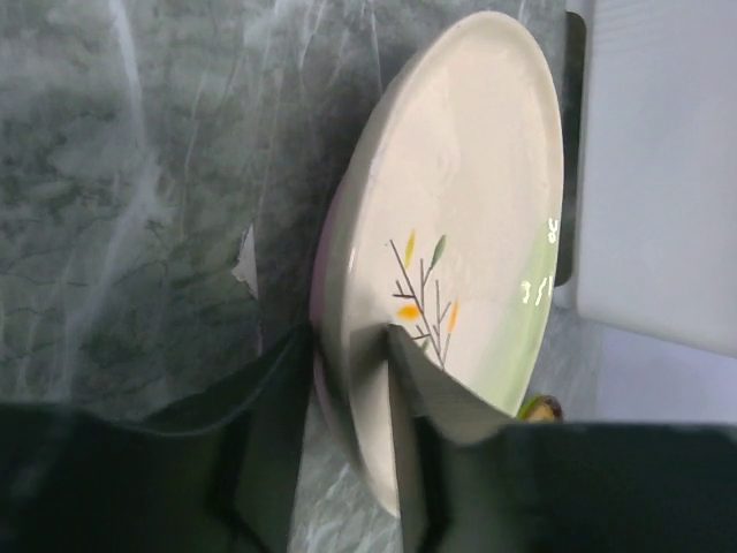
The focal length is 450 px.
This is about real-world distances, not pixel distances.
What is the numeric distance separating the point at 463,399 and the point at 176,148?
0.104 metres

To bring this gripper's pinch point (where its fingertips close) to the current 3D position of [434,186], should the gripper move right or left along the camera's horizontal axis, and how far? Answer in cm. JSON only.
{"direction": "right", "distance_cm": 3.0}

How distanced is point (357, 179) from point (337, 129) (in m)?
0.063

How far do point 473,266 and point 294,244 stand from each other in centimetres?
7.8

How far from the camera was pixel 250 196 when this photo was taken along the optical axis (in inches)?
5.93

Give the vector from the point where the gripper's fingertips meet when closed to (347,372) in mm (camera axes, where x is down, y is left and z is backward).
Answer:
(9, 0, 19)

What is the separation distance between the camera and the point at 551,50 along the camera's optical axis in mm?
352

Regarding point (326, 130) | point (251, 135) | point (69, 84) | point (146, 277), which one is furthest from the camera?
point (326, 130)

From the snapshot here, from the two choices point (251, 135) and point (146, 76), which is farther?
point (251, 135)

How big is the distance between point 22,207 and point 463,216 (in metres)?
0.141

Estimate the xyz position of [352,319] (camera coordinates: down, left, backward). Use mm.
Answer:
(12, 4, -130)

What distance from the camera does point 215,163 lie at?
5.49 inches

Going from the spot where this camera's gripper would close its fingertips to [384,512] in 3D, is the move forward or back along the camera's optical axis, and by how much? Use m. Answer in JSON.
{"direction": "forward", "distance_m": 0.091}

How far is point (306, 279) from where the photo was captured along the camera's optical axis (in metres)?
0.176

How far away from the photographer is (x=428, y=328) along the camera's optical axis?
6.68 inches

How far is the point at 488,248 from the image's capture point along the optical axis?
8.11 inches

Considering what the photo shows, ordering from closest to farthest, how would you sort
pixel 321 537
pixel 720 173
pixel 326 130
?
1. pixel 326 130
2. pixel 321 537
3. pixel 720 173

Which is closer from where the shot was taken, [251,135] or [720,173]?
[251,135]

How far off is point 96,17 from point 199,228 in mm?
58

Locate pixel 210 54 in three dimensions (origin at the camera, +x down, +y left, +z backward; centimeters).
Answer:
(-6.7, 4.7, -13.3)

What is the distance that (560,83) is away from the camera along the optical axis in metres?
0.376

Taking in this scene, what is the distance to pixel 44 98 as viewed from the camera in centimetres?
10.3

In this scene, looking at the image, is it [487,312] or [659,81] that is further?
[659,81]

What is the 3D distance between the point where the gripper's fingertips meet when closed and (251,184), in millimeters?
59

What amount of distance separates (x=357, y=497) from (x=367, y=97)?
0.185 meters

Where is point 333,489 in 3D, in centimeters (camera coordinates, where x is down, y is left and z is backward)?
(9.5, 1.5, -20.3)

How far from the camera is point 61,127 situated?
0.349 ft
